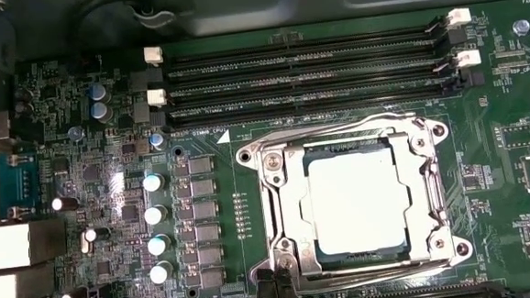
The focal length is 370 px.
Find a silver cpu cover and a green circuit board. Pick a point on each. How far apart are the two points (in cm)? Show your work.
Silver cpu cover: pixel (355, 214), depth ≈ 16.2 cm
Green circuit board: pixel (488, 156), depth ≈ 17.2 cm
Gap in the image plane ≈ 7.2 cm
Depth gap = 17.2 - 16.2 = 1.0 cm
Distance = sqrt(gap in the image plane^2 + depth gap^2) = sqrt(7.2^2 + 1.0^2) = 7.3 cm
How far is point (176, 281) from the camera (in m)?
0.168
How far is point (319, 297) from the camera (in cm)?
16.4
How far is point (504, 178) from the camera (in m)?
0.171
